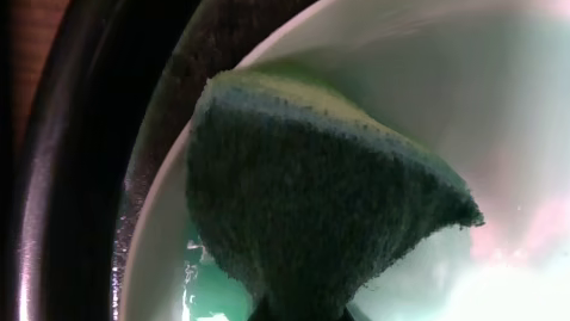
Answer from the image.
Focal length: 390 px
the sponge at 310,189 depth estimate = 75 mm
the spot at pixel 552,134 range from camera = 97 mm
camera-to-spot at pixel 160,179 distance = 99 mm
